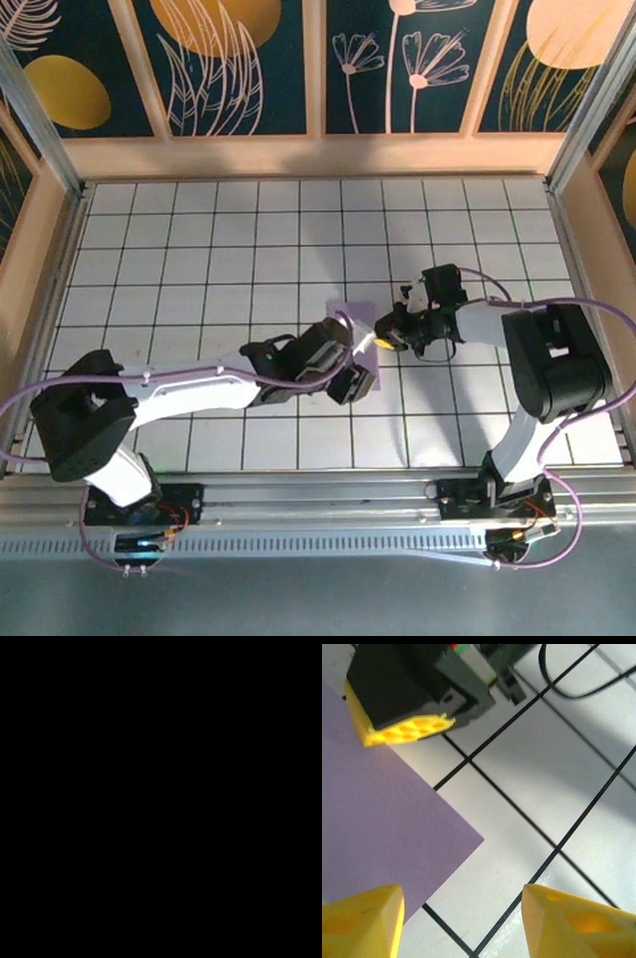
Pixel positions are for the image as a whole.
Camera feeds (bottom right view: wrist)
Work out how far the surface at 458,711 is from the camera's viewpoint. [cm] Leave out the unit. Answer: 14.5
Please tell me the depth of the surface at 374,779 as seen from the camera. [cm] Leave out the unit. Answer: 18.3
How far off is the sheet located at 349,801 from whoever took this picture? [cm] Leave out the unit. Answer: 17.4
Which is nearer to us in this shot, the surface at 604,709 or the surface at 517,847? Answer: surface at 517,847
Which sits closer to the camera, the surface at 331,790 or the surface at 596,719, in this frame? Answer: surface at 331,790
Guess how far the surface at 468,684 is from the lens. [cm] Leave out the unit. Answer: 11.7
